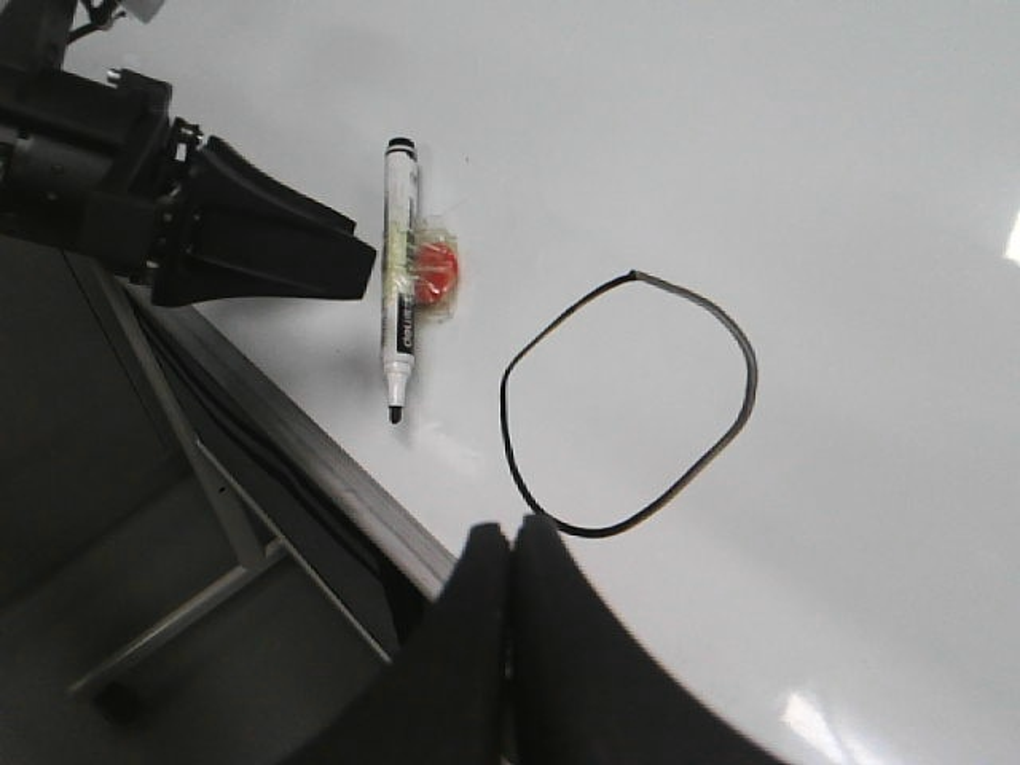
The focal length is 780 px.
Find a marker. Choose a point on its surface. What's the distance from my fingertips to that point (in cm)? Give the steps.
Where the fingertips would meet: at (520, 577), depth: about 11.7 cm
Marker: at (402, 160), depth: about 37.0 cm
Ahead = object depth - fingertip depth = 37.0 - 11.7 = 25.3 cm
Right of the fingertips: about -5.5 cm
Down from the fingertips: about -12.9 cm
Straight-line distance = sqrt(ahead^2 + right^2 + down^2) = sqrt(25.3^2 + (-5.5)^2 + (-12.9)^2) = 28.9 cm
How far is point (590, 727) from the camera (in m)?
0.065
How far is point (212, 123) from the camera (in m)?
0.479
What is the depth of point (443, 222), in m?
0.378
